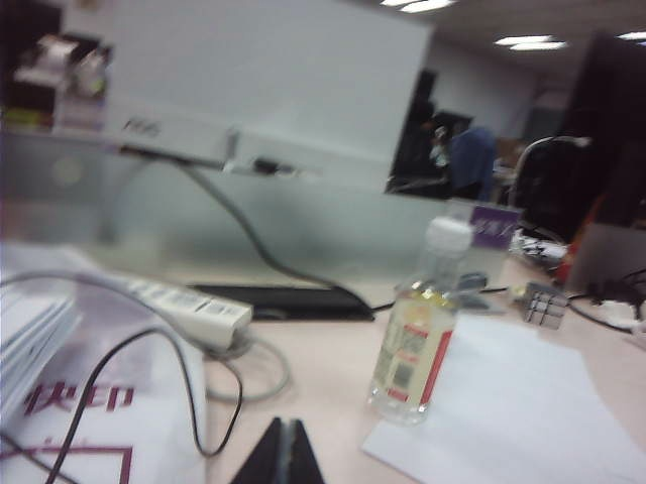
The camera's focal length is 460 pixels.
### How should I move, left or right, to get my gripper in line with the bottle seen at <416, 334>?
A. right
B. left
A

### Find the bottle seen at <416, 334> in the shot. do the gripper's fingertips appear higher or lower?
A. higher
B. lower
B

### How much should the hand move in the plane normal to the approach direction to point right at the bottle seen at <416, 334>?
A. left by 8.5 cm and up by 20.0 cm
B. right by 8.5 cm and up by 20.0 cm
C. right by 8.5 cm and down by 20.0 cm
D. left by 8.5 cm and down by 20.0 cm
C

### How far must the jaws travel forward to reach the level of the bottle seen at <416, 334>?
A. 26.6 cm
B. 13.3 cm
A

